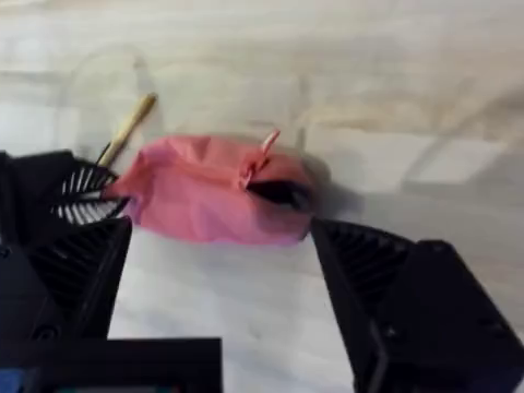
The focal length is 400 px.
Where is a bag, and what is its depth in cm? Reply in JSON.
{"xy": [214, 190], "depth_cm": 33.3}
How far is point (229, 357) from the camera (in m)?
0.430
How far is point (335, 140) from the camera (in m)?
0.356
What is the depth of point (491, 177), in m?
0.299
